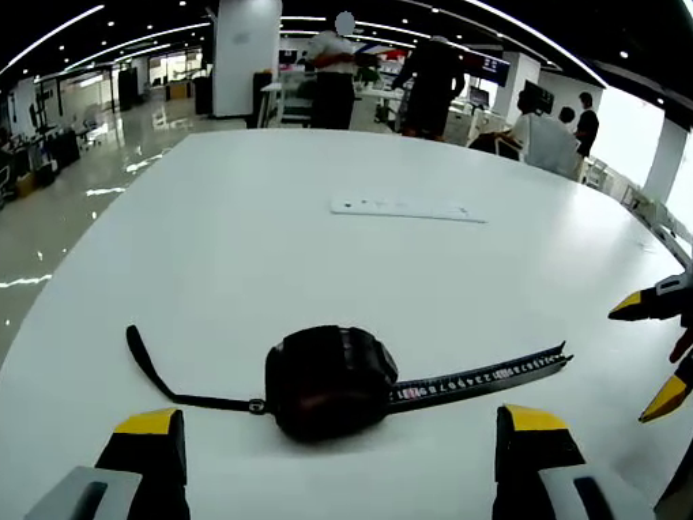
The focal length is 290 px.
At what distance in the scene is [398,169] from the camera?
0.61 metres

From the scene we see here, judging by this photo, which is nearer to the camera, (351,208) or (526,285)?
(526,285)

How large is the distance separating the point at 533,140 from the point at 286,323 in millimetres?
1444

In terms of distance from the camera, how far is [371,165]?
0.61m

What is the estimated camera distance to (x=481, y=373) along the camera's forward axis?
0.752ft

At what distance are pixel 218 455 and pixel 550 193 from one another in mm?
933

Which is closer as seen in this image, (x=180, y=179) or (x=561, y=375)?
(x=561, y=375)

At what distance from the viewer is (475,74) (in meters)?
2.92

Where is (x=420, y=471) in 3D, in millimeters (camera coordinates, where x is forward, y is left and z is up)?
(163, -52, -152)

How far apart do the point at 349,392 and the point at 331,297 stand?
0.14 metres

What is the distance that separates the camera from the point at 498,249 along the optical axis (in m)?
0.40

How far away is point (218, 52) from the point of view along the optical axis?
3.64 meters

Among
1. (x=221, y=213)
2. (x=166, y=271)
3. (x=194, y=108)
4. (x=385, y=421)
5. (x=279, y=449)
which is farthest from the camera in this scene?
(x=194, y=108)

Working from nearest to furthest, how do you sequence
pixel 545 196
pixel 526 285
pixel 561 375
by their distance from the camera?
pixel 561 375 → pixel 526 285 → pixel 545 196

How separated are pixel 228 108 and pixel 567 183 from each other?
198.07 inches

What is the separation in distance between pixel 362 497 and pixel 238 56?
5.38 m

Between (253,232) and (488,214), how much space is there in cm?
40.9

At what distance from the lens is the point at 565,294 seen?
33.3cm

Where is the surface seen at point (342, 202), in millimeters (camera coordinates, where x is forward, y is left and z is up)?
(461, 7, 93)

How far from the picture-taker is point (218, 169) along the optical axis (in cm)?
54.3

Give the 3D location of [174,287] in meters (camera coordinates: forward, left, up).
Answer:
(0.282, 0.192, -0.029)

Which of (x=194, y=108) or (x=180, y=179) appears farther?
(x=194, y=108)

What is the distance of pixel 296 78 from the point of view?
249.9 cm
